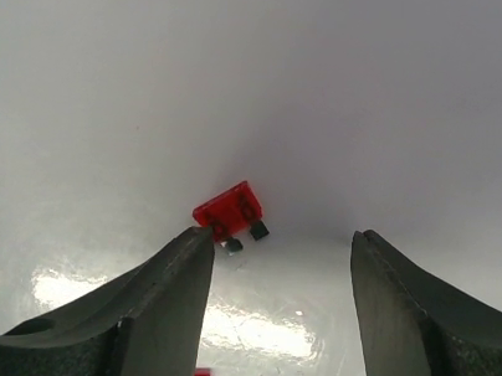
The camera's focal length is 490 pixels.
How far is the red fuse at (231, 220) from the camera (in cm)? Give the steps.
True span ≈ 1.6 cm
Edges: (213, 231), (259, 205)
Span in pixels = √((259 − 213)² + (231 − 205)²) = 53 px
Distance from the camera = focal length × true span ÷ span in pixels = 490 × 1.6 ÷ 53 = 14.8 cm
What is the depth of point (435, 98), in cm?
14.5
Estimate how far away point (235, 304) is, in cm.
15.8
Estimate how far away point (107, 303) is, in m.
0.086
